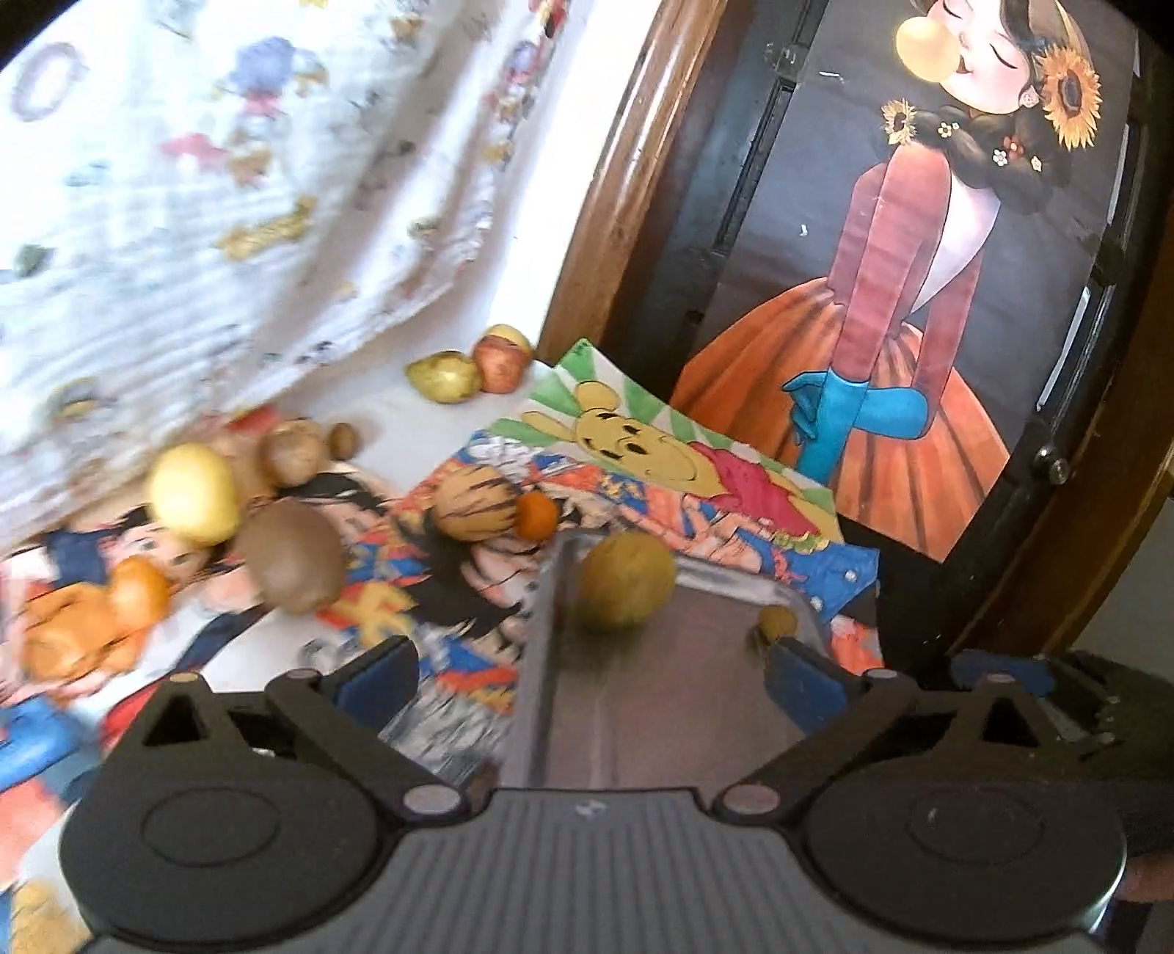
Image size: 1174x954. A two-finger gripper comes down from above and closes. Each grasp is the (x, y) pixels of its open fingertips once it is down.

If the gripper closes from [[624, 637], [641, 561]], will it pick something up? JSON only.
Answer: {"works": true}

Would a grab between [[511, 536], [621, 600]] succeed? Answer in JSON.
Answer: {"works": false, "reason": "finger_hits_object"}

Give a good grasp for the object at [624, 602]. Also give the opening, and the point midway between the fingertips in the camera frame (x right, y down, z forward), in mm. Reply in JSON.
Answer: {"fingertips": [[566, 557], [679, 616]], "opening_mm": 76, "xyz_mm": [18, 45, 316]}

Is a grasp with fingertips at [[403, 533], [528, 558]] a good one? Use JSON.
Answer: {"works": false, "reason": "misses"}

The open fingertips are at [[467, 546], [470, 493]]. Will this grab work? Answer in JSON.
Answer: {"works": true}

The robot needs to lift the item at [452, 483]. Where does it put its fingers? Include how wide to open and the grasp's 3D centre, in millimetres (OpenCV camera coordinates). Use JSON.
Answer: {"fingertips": [[416, 499], [530, 527]], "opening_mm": 75, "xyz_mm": [-74, 2, 336]}

